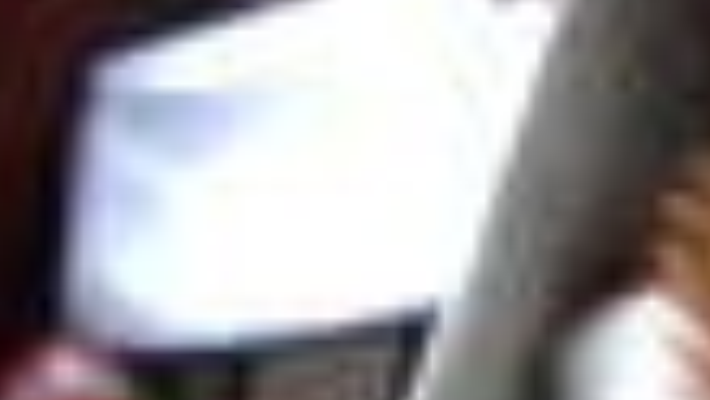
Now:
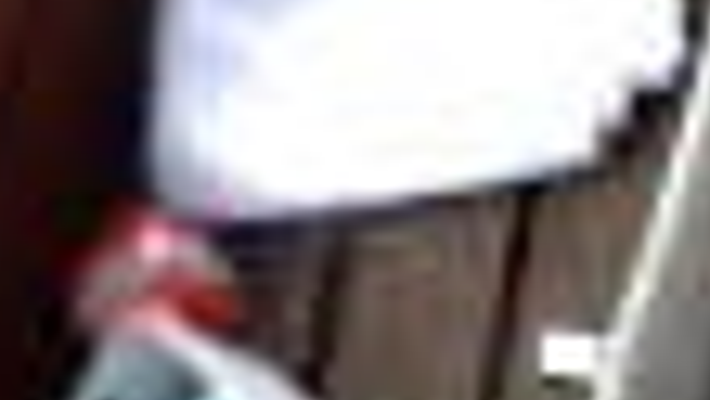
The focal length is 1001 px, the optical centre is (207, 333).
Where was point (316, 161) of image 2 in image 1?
[218, 296]
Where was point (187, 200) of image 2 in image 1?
[96, 328]
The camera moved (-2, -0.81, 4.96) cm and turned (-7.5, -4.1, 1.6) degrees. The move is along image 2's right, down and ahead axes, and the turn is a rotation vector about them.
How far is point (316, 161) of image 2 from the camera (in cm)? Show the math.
In image 1: (218, 296)
Lens distortion: small
With the camera's turn undone = (218, 296) rotated by (7.5, 4.1, -1.6) degrees = (288, 162)
Parallax in x = 288 - 316 = -28 px
Pixels from centre = 288 - 207 = 81 px
Depth = (focal length × move right - pixels from centre × move ahead) / parallax = (1001 × (-2) - 81 × 4.96) / (-28) = (-2002 - 401.76) / (-28) = -2403.76 / (-28) = 85.8 cm
